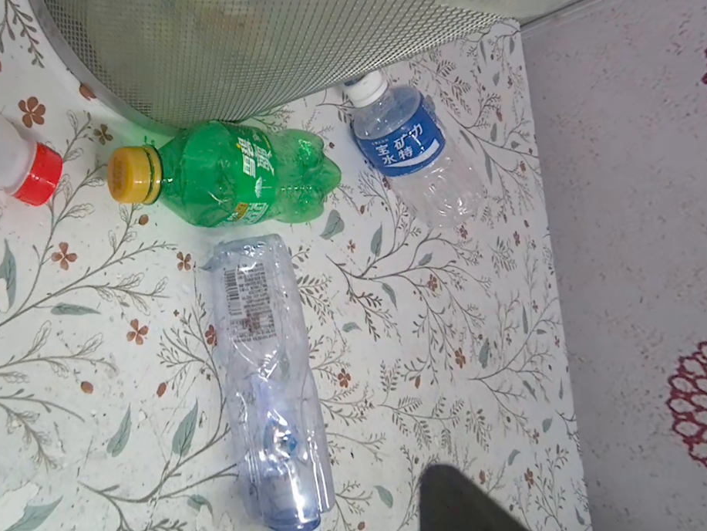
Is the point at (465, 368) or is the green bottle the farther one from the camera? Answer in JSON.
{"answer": "point at (465, 368)"}
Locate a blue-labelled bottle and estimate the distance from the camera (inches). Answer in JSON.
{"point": [405, 143], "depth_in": 18.1}
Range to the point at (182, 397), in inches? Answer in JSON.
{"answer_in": 12.2}
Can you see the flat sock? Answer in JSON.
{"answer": false}
